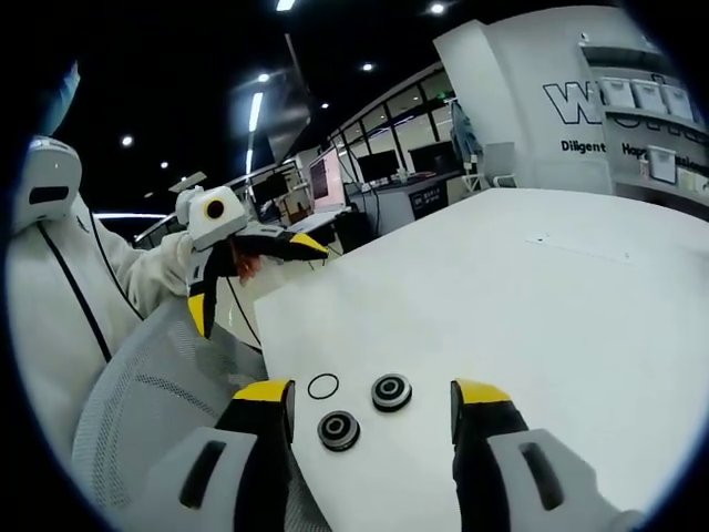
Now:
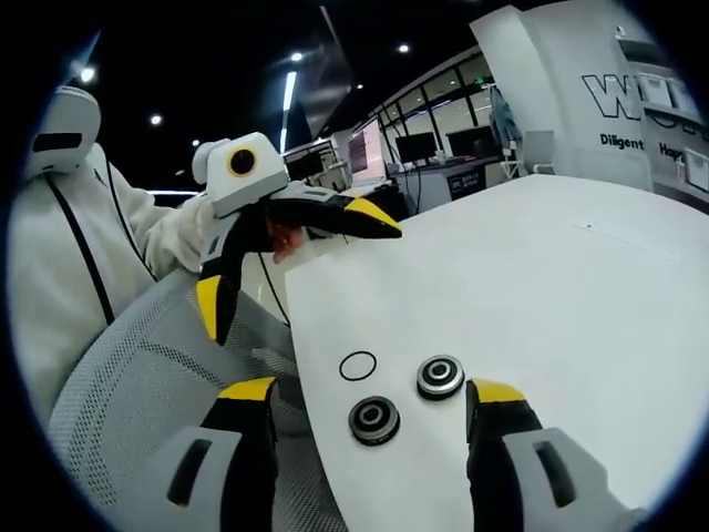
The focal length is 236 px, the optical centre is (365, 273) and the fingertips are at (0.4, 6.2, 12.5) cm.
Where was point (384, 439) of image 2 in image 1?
[347, 445]
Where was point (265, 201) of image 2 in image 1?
[231, 237]
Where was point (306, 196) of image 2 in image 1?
[261, 233]
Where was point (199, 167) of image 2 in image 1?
[182, 212]
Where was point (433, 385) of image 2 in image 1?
[385, 399]
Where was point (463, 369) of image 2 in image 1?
[410, 384]
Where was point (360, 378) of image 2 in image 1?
[325, 396]
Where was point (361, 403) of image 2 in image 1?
[327, 417]
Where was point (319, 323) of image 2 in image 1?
[289, 345]
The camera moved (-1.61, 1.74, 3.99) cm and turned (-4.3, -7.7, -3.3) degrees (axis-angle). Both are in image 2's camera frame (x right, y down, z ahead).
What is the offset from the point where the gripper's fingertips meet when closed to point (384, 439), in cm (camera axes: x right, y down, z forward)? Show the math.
Same point in image 1: (347, 445)
Lens distortion: too large to triangulate
Depth by eye: about 15.4 cm
Right of the camera: about 1.5 cm
Down from the camera: about 13.3 cm
Offset = (right, down, depth) - fingertips = (1.5, 13.3, 15.4) - (0.4, 6.2, 12.5) = (1.1, 7.1, 2.9) cm
Between the fingers? no
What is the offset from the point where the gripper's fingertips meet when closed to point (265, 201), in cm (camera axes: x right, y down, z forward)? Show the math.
Same point in image 1: (231, 237)
Lens distortion: too large to triangulate
Depth by eye: about 20.3 cm
Right of the camera: about -9.6 cm
Down from the camera: about -6.9 cm
Offset = (right, down, depth) - fingertips = (-9.6, -6.9, 20.3) - (0.4, 6.2, 12.5) = (-10.0, -13.1, 7.8) cm
Between the fingers? no
